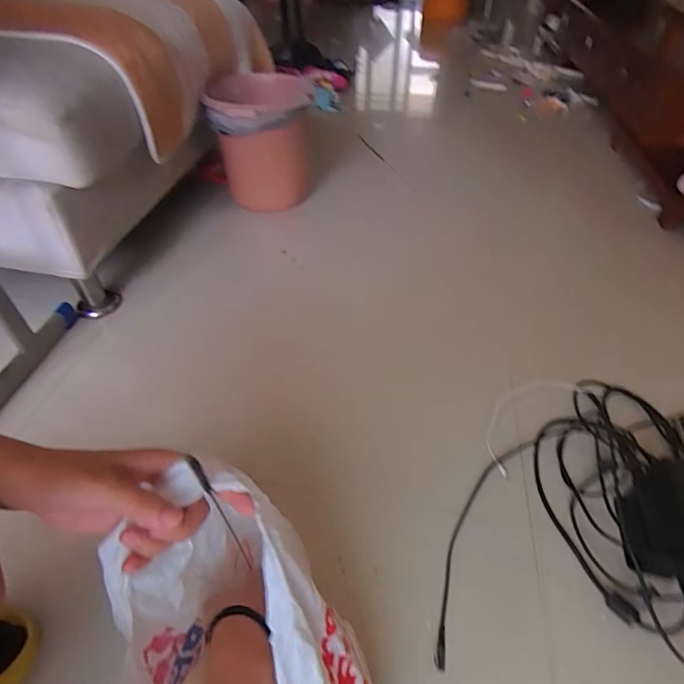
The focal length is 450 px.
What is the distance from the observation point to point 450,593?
0.588m

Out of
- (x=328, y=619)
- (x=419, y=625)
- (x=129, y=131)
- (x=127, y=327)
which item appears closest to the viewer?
(x=328, y=619)

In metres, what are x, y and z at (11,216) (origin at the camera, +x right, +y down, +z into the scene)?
(-0.580, -0.220, 0.789)

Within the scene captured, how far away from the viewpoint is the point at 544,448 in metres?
0.721

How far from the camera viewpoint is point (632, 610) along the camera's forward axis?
550 millimetres

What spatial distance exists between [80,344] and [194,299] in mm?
292

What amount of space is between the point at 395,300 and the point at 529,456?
62.8 cm

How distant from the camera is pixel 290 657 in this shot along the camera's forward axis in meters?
0.331

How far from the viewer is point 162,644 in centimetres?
41.8

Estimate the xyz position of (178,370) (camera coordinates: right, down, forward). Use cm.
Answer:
(-38.3, 6.7, 105.6)

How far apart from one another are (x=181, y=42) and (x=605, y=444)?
119.2 cm

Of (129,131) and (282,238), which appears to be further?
(282,238)

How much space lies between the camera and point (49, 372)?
0.933 m

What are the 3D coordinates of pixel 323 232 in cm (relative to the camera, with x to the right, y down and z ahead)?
(-5.4, -31.7, 130.0)

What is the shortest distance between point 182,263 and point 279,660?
3.416 ft

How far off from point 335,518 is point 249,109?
3.194 ft

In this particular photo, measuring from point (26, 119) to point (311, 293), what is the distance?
0.722 metres

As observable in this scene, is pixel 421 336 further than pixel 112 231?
Yes

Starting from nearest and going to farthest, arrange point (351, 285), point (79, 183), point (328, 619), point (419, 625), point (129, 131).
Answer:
point (328, 619) < point (419, 625) < point (79, 183) < point (129, 131) < point (351, 285)

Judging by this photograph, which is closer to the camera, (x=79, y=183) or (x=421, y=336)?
(x=79, y=183)

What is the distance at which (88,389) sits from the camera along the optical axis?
3.153 feet

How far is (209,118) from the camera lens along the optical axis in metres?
1.138

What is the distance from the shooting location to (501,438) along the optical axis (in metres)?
0.736
